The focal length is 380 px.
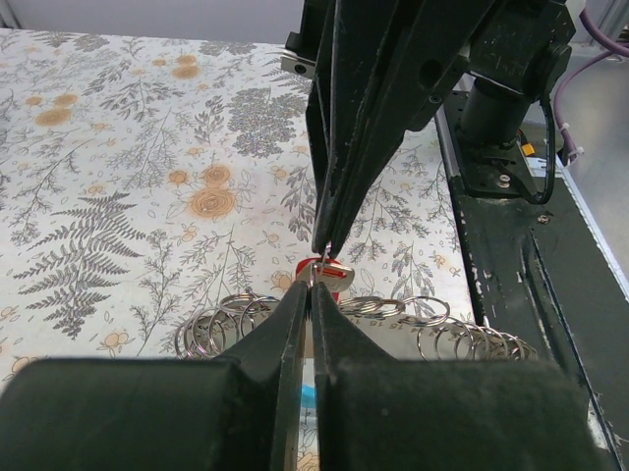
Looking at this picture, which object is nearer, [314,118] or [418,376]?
[418,376]

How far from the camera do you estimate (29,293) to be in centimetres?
29.8

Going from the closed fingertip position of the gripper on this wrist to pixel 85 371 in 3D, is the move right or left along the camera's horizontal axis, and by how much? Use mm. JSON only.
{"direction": "left", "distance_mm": 17}

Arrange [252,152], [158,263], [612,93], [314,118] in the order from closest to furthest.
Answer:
[314,118] < [158,263] < [252,152] < [612,93]

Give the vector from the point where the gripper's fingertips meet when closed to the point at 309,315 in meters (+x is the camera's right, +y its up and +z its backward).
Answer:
(0.001, -0.006, 0.021)

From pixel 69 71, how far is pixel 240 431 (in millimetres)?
660

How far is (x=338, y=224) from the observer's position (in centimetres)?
15.3

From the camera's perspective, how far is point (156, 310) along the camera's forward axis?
0.292 meters

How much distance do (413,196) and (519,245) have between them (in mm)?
107

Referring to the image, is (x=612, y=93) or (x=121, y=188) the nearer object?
(x=121, y=188)

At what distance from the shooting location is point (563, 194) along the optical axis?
0.380 meters

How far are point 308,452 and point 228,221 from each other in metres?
0.207

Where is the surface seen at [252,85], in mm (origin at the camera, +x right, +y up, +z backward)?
(-89, 212, -521)

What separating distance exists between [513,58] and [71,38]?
652 millimetres

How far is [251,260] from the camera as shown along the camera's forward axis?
32.5 cm

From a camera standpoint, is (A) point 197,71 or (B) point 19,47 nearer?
(A) point 197,71

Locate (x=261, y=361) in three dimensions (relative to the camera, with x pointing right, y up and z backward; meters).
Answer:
(-0.011, -0.024, -0.075)

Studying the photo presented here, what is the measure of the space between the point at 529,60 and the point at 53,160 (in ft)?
1.564

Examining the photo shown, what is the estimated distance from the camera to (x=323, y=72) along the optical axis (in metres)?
0.164

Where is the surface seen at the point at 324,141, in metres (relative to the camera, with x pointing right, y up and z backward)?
(0.004, 0.047, -0.181)

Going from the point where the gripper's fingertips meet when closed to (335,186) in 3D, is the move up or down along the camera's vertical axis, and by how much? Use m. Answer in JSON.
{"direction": "up", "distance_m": 0.039}

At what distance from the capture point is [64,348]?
27.0 centimetres

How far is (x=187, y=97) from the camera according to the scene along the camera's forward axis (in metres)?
0.497

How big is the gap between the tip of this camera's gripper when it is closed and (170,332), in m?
0.174

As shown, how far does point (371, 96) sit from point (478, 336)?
0.209 metres

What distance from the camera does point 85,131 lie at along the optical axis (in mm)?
442

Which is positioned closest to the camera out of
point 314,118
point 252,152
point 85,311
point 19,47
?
point 314,118
